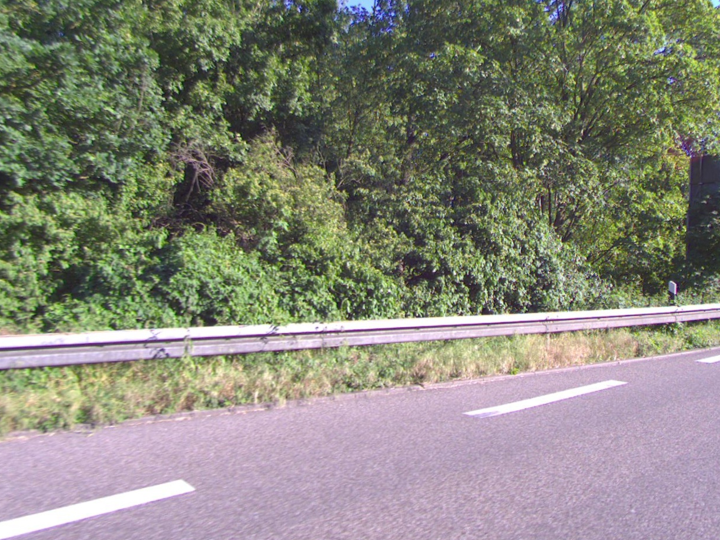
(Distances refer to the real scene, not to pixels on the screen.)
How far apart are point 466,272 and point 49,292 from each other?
7.31m

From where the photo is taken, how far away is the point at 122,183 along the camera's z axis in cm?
1044

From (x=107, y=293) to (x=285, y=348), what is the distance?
279 centimetres

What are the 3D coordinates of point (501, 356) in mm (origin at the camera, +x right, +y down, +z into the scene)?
(1955, 1156, 8050)

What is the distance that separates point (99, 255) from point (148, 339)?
2983mm

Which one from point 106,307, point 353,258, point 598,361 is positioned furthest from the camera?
point 353,258

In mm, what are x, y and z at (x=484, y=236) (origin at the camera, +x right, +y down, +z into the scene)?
(2612, -676, 12147)

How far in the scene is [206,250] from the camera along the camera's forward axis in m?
8.71

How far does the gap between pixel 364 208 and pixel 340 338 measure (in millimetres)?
7178

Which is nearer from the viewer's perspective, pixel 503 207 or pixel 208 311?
pixel 208 311

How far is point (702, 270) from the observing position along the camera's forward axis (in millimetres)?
15219

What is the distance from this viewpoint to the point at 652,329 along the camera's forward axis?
11.0m

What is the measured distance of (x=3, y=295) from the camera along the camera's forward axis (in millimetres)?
8053

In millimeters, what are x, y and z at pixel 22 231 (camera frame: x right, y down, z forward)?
(-4943, -541, 8634)

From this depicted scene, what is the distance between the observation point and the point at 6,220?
862 centimetres

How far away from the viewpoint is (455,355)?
773 cm

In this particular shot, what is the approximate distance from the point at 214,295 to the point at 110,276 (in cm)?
143

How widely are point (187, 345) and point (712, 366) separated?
308 inches

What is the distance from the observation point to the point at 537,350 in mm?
8688

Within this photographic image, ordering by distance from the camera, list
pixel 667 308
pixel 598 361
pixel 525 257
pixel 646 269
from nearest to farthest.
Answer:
pixel 598 361
pixel 667 308
pixel 525 257
pixel 646 269

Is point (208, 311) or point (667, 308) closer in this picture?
point (208, 311)

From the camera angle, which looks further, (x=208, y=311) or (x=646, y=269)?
(x=646, y=269)

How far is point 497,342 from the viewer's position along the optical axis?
8.59 meters
